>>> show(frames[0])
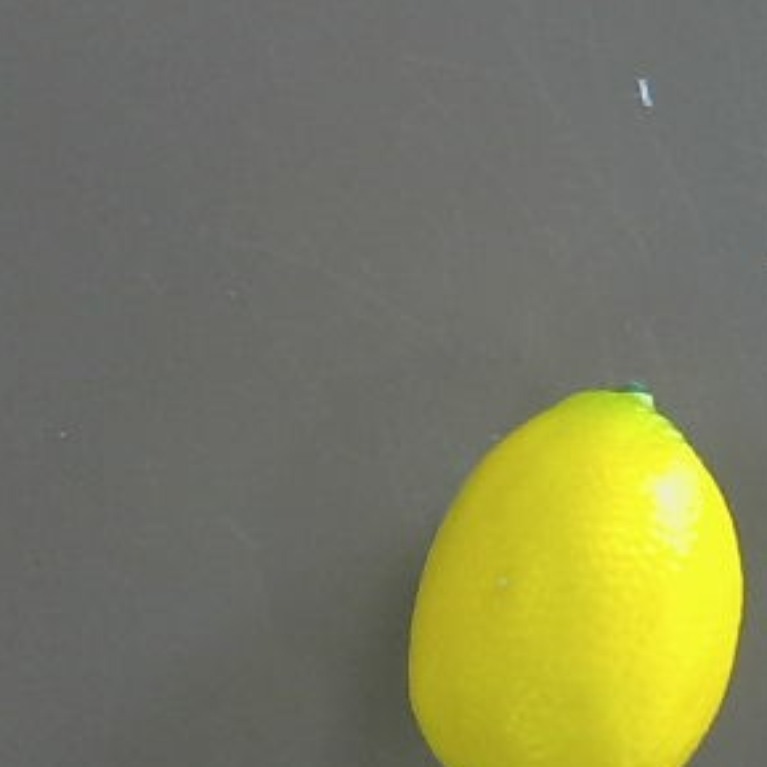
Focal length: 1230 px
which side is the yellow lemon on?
right

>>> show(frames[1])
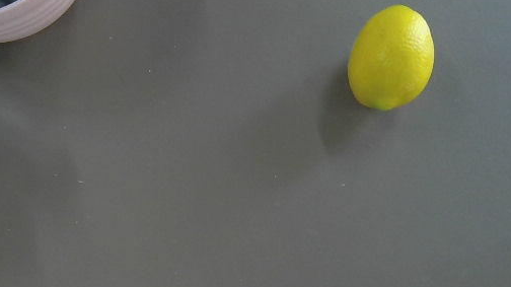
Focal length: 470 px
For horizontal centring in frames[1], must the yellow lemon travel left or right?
left

